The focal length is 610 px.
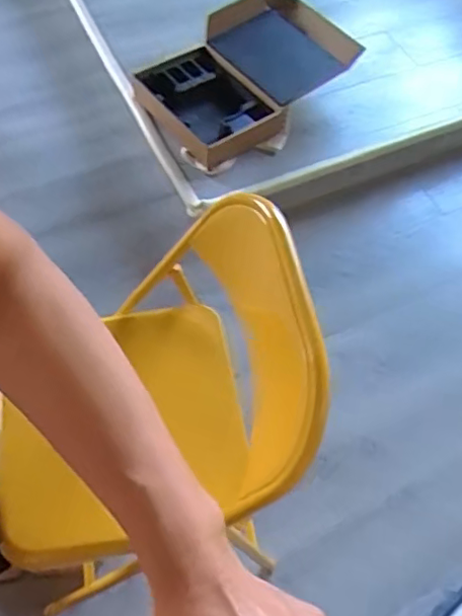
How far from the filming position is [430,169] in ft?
5.691

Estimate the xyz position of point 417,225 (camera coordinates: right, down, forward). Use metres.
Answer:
(0.514, -0.227, 1.655)

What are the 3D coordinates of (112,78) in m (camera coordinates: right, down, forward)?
(-0.361, -0.702, 1.839)

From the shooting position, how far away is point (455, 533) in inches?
50.07

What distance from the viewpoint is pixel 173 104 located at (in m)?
1.659

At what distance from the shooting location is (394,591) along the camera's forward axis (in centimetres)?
121.4

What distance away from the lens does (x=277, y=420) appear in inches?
46.92

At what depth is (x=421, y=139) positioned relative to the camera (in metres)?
1.696

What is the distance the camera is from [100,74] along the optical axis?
6.240 feet

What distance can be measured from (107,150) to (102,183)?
12.6 cm

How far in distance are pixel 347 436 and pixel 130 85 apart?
114.5 cm

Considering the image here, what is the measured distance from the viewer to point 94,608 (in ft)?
3.976

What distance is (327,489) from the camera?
1336mm

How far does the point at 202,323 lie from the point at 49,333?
75.4 centimetres

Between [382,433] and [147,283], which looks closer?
[147,283]

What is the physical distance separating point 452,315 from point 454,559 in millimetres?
585

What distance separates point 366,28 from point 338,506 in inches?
56.61

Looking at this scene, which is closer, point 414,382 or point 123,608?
point 123,608

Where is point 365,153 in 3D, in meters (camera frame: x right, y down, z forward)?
(0.363, -0.417, 1.619)

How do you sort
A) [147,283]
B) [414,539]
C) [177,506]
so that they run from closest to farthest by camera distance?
[177,506] < [147,283] < [414,539]

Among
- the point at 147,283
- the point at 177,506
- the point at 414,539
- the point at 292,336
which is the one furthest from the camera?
the point at 414,539

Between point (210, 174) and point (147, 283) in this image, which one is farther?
point (210, 174)

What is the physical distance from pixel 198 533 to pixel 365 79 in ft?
5.903
